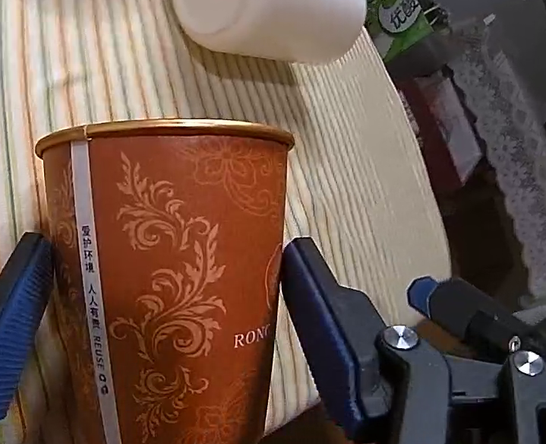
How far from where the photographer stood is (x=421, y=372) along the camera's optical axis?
0.259ft

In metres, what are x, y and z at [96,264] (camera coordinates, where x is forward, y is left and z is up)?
(0.095, 0.037, -0.010)

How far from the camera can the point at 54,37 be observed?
15.9 cm

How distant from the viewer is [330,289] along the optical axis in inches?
4.10

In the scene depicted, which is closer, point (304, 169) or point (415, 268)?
point (304, 169)

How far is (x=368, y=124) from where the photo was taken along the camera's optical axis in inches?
14.06

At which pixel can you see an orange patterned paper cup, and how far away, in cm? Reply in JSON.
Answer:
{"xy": [170, 292], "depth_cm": 9.5}

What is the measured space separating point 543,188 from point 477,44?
375 millimetres

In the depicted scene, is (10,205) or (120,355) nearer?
(120,355)

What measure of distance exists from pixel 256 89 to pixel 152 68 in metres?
0.072

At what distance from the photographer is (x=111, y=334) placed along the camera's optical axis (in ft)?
0.318

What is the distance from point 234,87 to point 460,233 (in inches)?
48.99

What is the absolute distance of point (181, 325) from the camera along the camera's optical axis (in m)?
0.097

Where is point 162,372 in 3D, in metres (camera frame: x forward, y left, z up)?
(0.098, 0.023, -0.034)

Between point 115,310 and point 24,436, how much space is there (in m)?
0.061

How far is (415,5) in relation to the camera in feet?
2.324

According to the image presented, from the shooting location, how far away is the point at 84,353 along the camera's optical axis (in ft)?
0.335

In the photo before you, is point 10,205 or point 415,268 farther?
point 415,268
